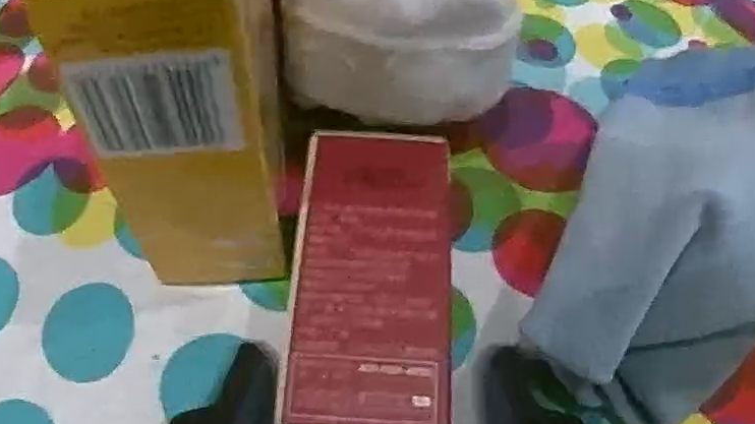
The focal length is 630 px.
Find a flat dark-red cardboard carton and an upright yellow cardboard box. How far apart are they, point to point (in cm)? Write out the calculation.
Flat dark-red cardboard carton: pixel (371, 335), depth: about 10.2 cm
Upright yellow cardboard box: pixel (173, 59), depth: about 8.1 cm
Gap in the image plane: about 5.0 cm
Depth gap = 10.2 - 8.1 = 2.1 cm
Distance = sqrt(gap in the image plane^2 + depth gap^2) = sqrt(5.0^2 + 2.1^2) = 5.4 cm
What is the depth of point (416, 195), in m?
0.12
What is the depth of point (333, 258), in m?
0.11
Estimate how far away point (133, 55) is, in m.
0.08
